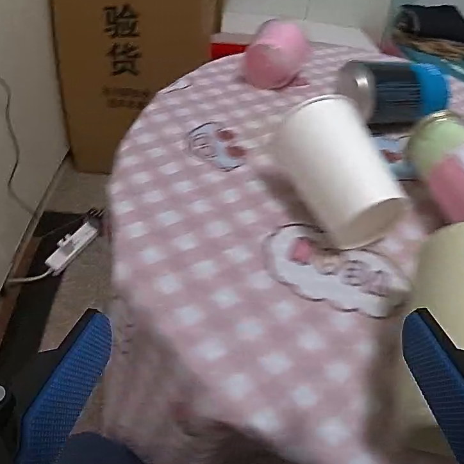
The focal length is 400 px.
Query: Which image half, left or right, should the arm drop a lid in so it is on the other side from the white paper cup near (x=325, y=148)?
A. left
B. right
Result: A
Query: Consider two claims. First: the white paper cup near (x=325, y=148) is farther from the lens than the pink cup near (x=279, y=49). Second: the pink cup near (x=279, y=49) is farther from the lens than the white paper cup near (x=325, y=148). Which one is correct, the first claim or the second claim?
A. the second claim
B. the first claim
Result: A
Query: Of the white paper cup near (x=325, y=148) and the pink cup near (x=279, y=49), is the pink cup near (x=279, y=49) the one that isn't nearer the camera?
A. yes
B. no
Result: A
